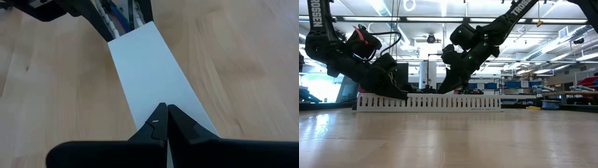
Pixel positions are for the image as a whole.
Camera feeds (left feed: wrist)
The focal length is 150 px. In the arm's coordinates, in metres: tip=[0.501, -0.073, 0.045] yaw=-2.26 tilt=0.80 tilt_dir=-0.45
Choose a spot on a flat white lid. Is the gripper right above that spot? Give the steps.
Flat white lid: at (149, 70)
Going straight down, the gripper lands at: (172, 121)
Offset right in the picture ≈ -0.010 m
Offset up in the picture ≈ 0.031 m
Picture right, in the arm's axes = (cos(yaw), sin(yaw)) = (cos(-2.26), sin(-2.26)) = (-0.636, -0.772)
Picture up, in the arm's axes = (-sin(yaw), cos(yaw)) = (0.772, -0.636)
Move = offset right * picture right + offset up * picture up = -0.010 * (-0.636, -0.772) + 0.031 * (0.772, -0.636) = (0.030, -0.012) m
Target = tip + move = (0.501, -0.073) + (0.030, -0.012) = (0.531, -0.085) m
Length of the move = sqrt(0.030^2 + (-0.012)^2) = 0.032 m
Lined up (within 0.02 m)? 0.032 >= 0.02, so no
